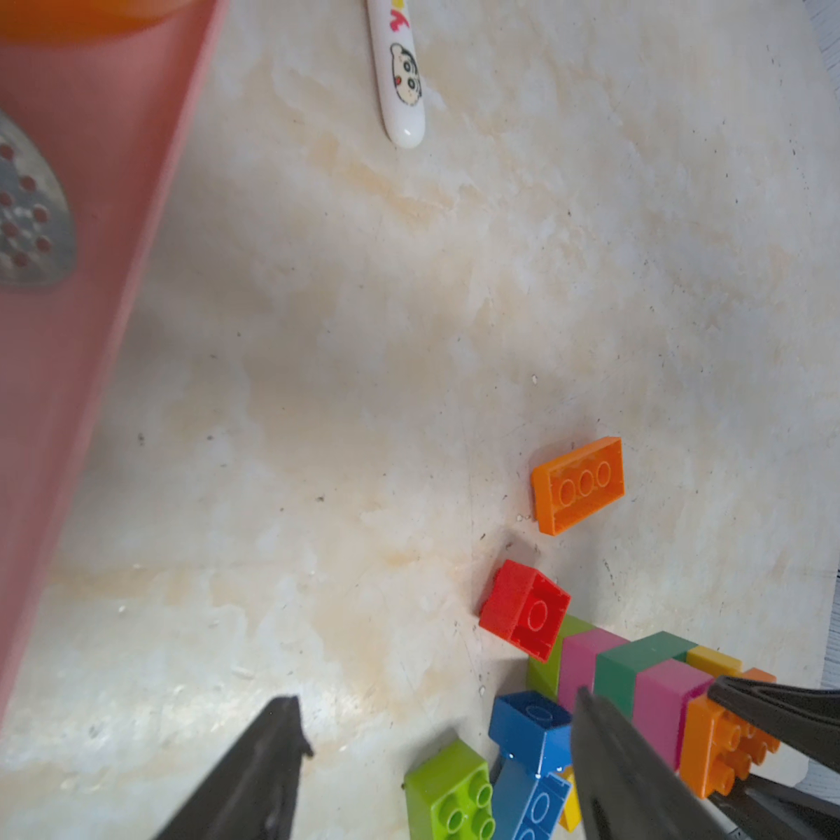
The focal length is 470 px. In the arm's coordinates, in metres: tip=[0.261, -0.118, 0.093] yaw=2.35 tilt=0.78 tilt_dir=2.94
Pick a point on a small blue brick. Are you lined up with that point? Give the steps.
Small blue brick: at (529, 722)
Spot straight below the gripper: (273, 592)
Offset right in the picture ≈ 0.110 m
Offset up in the picture ≈ -0.076 m
Picture right, in the arm's axes = (cos(yaw), sin(yaw)) = (cos(2.35), sin(2.35)) = (-0.703, 0.711)
Picture up, in the arm's axes = (-sin(yaw), cos(yaw)) = (-0.711, -0.703)
Move = offset right × picture right + offset up × picture up = 0.110 × (-0.703, 0.711) + (-0.076) × (-0.711, -0.703) = (-0.023, 0.132) m
New position = tip + move = (0.261, -0.118) + (-0.023, 0.132) = (0.238, 0.014) m
Distance to move = √((-0.023)² + 0.132²) = 0.134 m
Lined up (within 0.02 m)? 0.134 ≥ 0.02, so no
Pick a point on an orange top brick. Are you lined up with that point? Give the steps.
Orange top brick: at (580, 482)
Spot straight below the gripper: (273, 592)
Offset right in the picture ≈ 0.159 m
Offset up in the picture ≈ 0.021 m
Picture right, in the arm's axes = (cos(yaw), sin(yaw)) = (cos(2.35), sin(2.35)) = (-0.703, 0.711)
Picture up, in the arm's axes = (-sin(yaw), cos(yaw)) = (-0.711, -0.703)
Move = offset right × picture right + offset up × picture up = 0.159 × (-0.703, 0.711) + 0.021 × (-0.711, -0.703) = (-0.127, 0.098) m
New position = tip + move = (0.261, -0.118) + (-0.127, 0.098) = (0.134, -0.020) m
Distance to move = √((-0.127)² + 0.098²) = 0.160 m
Lined up (within 0.02 m)? 0.160 ≥ 0.02, so no
